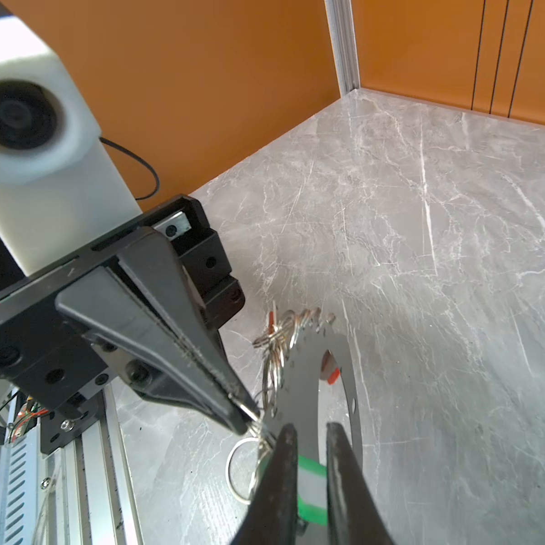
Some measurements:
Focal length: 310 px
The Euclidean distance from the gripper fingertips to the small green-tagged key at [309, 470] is 0.4 inches.
